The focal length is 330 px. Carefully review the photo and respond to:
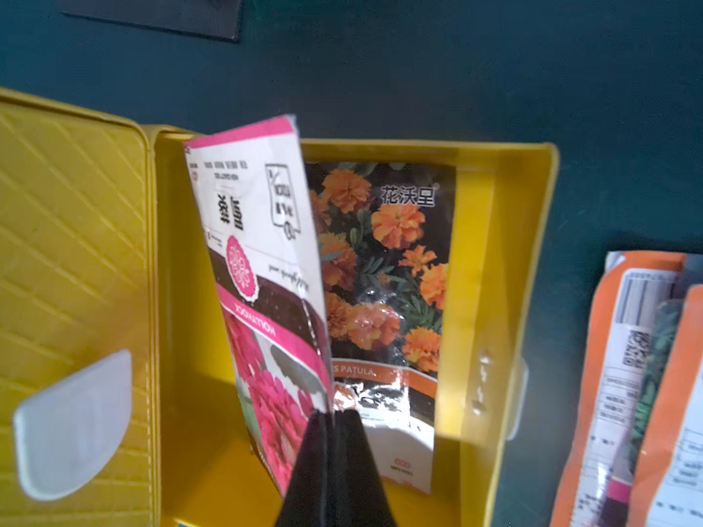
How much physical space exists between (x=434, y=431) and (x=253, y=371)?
119mm

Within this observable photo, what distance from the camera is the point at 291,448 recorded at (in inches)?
4.54

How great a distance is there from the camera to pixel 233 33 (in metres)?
0.181

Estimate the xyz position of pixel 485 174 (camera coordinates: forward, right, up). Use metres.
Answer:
(0.167, 0.064, 0.041)

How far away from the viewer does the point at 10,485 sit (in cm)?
8.7

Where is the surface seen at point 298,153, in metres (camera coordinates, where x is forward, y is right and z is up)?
(0.069, -0.012, 0.022)

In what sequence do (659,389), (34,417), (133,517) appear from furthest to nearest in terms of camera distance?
(659,389) > (133,517) > (34,417)

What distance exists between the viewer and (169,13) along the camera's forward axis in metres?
0.187

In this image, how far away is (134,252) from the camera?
0.117 metres

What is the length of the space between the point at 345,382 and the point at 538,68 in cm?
17.9

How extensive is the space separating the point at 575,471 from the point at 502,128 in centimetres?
16.4

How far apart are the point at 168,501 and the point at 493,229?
21.4cm

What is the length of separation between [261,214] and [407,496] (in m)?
0.188

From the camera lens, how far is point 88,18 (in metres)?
0.200

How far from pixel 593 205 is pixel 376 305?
0.111 metres

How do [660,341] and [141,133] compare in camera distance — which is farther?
[660,341]

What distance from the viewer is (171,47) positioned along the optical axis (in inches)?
7.54

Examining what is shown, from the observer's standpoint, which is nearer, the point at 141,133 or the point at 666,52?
the point at 141,133

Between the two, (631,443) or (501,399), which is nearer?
(501,399)

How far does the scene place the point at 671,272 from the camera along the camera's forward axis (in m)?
0.156

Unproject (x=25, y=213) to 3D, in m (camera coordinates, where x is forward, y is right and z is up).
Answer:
(0.083, -0.092, 0.013)

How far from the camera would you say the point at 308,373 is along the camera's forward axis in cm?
9.4

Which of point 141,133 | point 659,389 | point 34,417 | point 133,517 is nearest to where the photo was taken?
point 34,417
